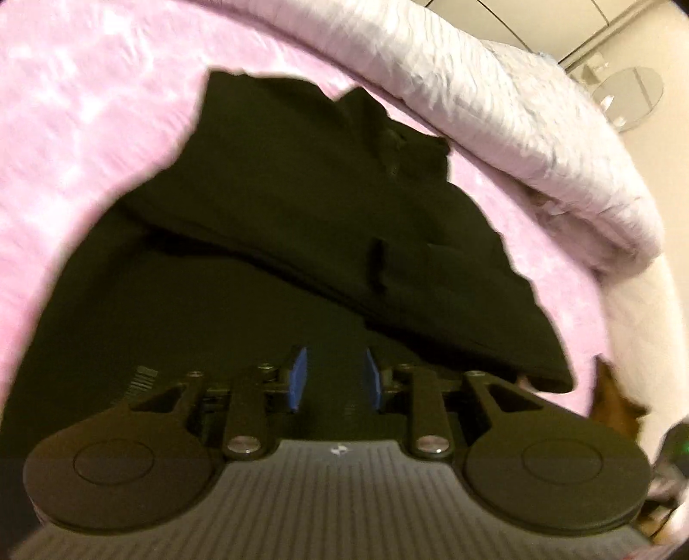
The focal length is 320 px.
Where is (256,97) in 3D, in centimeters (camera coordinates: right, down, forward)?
(-8.9, -19.2, 30.3)

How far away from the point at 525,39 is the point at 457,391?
7.167 feet

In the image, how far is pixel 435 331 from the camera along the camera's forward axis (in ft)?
0.912

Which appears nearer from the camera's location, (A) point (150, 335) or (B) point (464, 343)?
(A) point (150, 335)

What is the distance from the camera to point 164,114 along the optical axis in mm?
261

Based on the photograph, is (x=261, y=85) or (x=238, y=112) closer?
(x=238, y=112)

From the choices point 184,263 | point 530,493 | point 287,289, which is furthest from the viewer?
point 287,289

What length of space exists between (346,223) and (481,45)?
883 millimetres

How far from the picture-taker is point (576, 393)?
0.490 metres

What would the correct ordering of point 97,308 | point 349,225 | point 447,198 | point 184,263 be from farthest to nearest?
1. point 447,198
2. point 349,225
3. point 184,263
4. point 97,308

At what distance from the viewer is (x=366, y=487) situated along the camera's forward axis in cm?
4.9

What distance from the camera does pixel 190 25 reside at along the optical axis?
32.2 centimetres

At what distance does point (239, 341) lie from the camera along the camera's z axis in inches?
8.47

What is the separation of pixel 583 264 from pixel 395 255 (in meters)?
0.815

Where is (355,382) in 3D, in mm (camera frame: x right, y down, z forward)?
(14, 87, 246)

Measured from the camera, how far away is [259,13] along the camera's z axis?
36.7 centimetres

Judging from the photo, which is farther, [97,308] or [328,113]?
[328,113]

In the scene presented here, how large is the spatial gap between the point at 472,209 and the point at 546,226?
1.193ft

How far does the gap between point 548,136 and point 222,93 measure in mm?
613

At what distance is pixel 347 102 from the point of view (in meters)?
0.380

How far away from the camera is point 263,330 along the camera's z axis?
229 mm

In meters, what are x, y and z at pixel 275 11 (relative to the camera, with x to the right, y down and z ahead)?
(-0.096, -0.402, 0.361)

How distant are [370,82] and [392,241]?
0.329 metres
